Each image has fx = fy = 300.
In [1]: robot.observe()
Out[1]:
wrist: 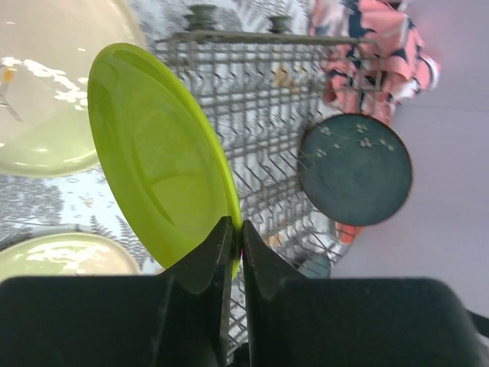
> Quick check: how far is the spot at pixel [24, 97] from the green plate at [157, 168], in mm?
185 mm
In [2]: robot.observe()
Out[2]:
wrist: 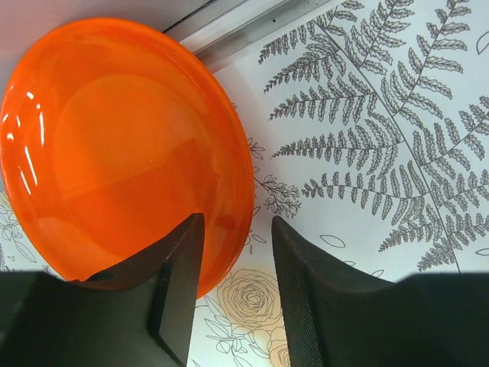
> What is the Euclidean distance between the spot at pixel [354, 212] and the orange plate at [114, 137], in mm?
127 mm
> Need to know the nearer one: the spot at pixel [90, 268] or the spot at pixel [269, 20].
the spot at pixel [269, 20]
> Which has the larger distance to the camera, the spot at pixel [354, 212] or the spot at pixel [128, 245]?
the spot at pixel [128, 245]
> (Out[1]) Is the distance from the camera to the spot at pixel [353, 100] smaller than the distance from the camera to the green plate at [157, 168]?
no
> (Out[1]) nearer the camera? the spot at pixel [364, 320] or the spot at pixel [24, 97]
the spot at pixel [364, 320]
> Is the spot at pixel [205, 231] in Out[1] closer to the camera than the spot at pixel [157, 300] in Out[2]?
no
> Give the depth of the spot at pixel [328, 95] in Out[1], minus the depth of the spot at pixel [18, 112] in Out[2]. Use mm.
441 mm
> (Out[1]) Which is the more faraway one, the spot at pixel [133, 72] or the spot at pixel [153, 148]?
the spot at pixel [153, 148]
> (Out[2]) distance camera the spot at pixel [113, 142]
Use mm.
160 mm
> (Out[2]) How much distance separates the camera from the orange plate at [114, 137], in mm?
159 mm
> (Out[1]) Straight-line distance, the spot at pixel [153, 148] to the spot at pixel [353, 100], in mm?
543 mm
